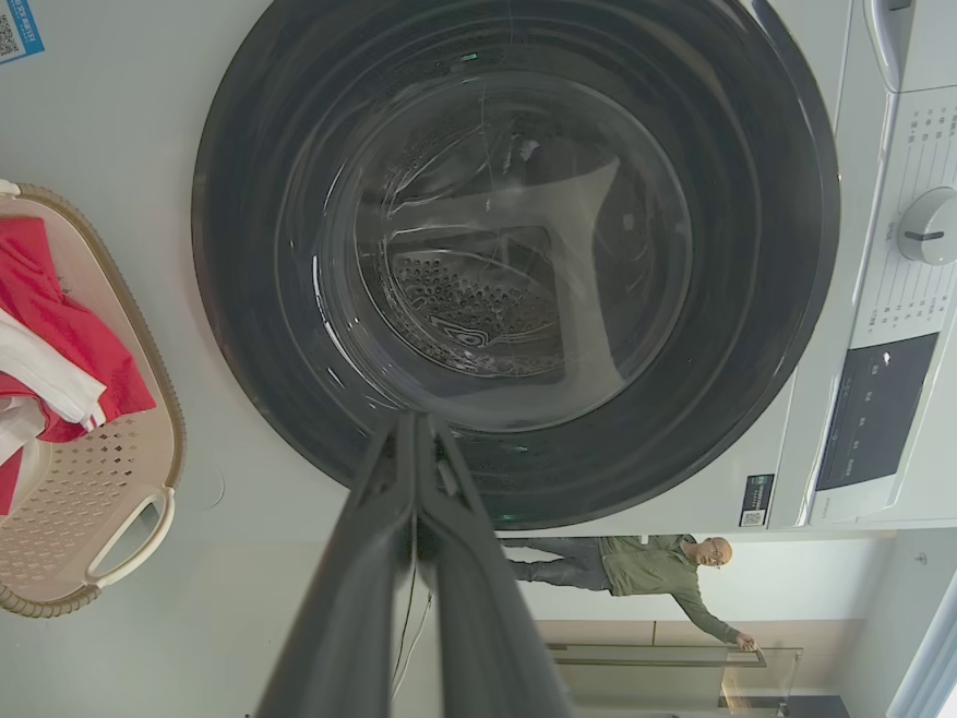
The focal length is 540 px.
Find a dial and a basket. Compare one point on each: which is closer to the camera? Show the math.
Dial: pixel (942, 222), depth ≈ 29.7 cm
Basket: pixel (21, 558), depth ≈ 36.5 cm
Depths: 29.7 < 36.5
Answer: dial
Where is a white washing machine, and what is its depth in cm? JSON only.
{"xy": [574, 159], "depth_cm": 33.9}
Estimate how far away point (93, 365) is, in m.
0.35
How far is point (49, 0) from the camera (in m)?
0.29
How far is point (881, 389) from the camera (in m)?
0.36
